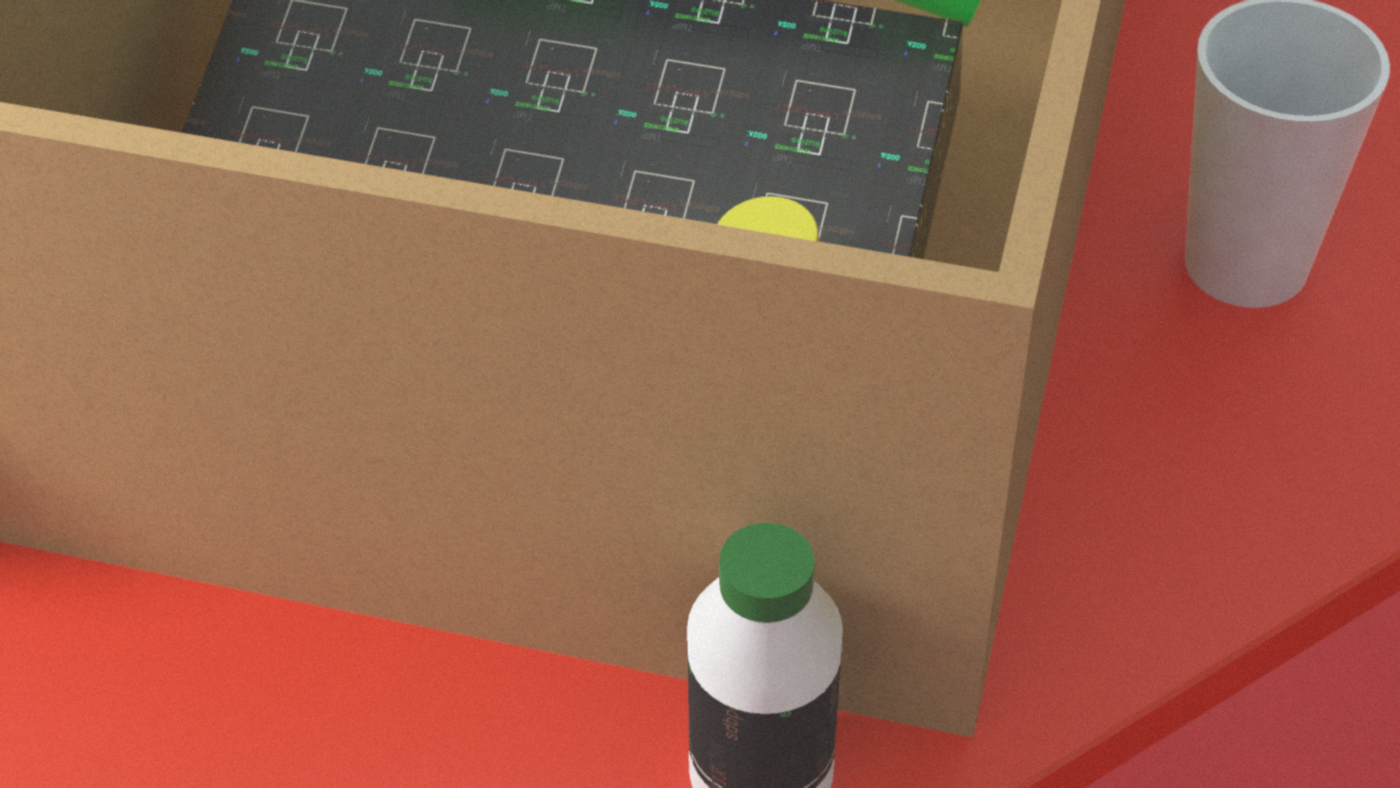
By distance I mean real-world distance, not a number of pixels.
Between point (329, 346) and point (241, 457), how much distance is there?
0.078 m

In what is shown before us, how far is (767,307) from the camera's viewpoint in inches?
29.10

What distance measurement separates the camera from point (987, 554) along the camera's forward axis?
2.624ft

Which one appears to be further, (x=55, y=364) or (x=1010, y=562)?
(x=1010, y=562)

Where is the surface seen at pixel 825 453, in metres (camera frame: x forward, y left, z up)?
(0.782, -0.040, -0.019)

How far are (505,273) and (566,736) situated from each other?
7.86 inches

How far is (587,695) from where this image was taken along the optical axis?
889 millimetres

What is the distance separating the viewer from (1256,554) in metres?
0.931

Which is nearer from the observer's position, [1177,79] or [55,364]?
[55,364]

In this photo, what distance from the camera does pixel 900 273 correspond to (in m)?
0.722

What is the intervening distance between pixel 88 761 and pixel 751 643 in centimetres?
25.2

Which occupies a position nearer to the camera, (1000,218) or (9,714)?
(9,714)

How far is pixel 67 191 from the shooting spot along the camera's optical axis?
0.778 metres

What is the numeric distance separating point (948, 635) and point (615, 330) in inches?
6.55

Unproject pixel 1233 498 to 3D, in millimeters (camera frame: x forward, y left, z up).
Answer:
(949, -204, -40)

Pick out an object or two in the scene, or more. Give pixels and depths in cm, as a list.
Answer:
- bottle (763, 667): 78.7 cm

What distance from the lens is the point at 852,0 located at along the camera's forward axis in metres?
1.142

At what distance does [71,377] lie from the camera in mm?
850
